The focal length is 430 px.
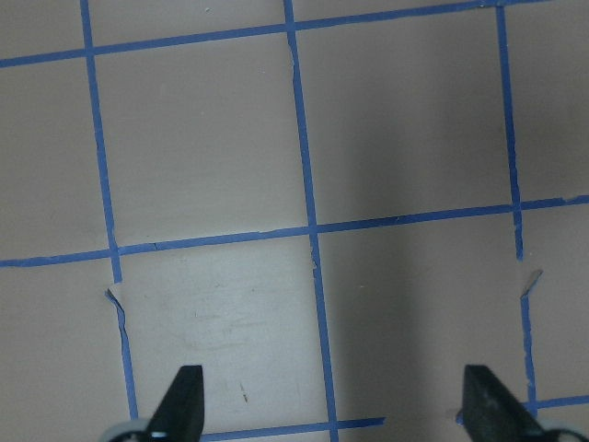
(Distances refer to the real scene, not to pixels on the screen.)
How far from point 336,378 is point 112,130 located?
1.316 feet

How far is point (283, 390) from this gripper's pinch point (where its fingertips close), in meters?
0.39

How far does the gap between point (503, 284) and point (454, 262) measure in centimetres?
6.5

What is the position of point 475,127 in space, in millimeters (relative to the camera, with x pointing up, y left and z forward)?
(112, -209, 501)

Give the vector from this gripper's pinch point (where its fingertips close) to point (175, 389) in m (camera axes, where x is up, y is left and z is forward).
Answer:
(0.008, 0.049, -0.033)

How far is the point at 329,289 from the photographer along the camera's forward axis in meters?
0.51

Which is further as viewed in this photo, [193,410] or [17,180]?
[17,180]

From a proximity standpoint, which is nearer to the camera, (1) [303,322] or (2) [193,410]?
(2) [193,410]

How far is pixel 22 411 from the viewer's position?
52.7 centimetres

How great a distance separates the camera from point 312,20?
1.640ft

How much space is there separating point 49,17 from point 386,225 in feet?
1.54

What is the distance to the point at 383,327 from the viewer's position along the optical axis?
20.23 inches

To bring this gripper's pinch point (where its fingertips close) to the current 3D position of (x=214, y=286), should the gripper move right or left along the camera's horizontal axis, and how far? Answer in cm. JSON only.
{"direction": "left", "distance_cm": 11.2}

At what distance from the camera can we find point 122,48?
505 millimetres

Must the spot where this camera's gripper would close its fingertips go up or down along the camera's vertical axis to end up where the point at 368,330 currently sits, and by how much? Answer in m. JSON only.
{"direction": "down", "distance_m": 0.072}

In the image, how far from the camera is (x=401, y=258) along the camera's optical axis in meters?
0.51

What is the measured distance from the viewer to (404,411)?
0.52 meters

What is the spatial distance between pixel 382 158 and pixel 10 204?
17.77 inches

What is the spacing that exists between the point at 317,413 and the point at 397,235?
9.35 inches

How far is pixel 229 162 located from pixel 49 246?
0.24m

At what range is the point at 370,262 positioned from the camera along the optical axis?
0.51 m

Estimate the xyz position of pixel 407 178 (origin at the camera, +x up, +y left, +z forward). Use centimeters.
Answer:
(5.3, -13.0, 50.5)

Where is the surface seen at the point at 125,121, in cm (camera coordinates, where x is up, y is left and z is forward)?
(12.1, 20.4, 50.9)

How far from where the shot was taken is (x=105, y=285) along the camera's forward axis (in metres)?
0.52
